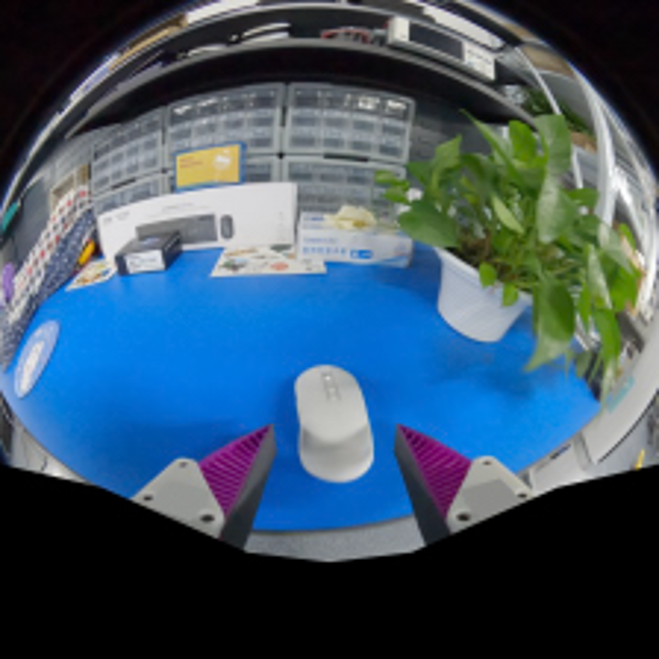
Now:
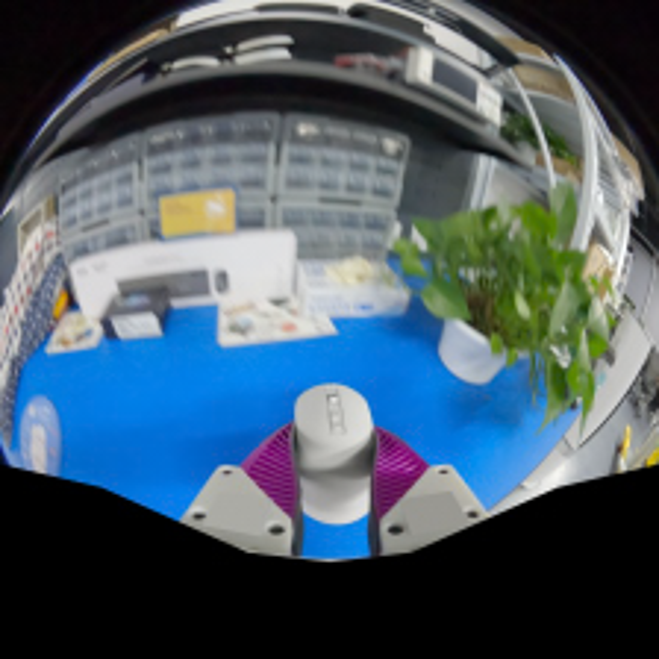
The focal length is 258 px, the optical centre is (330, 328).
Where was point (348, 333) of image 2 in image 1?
[343, 279]
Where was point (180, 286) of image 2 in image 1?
[190, 231]
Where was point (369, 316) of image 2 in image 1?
[367, 263]
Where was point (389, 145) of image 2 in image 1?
[393, 106]
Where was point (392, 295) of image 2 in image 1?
[392, 243]
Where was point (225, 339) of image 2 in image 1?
[216, 274]
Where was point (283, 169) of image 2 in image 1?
[289, 129]
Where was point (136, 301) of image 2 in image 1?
[149, 241]
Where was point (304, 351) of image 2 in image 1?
[287, 286]
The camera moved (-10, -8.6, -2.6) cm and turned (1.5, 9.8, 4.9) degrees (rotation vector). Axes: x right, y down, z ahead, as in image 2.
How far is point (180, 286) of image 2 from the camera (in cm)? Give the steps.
In image 1: (190, 231)
Lens distortion: too large to triangulate
Depth ≈ 44.4 cm
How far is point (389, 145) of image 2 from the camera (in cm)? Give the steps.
In image 1: (393, 106)
Lens distortion: too large to triangulate
Depth ≈ 43.8 cm
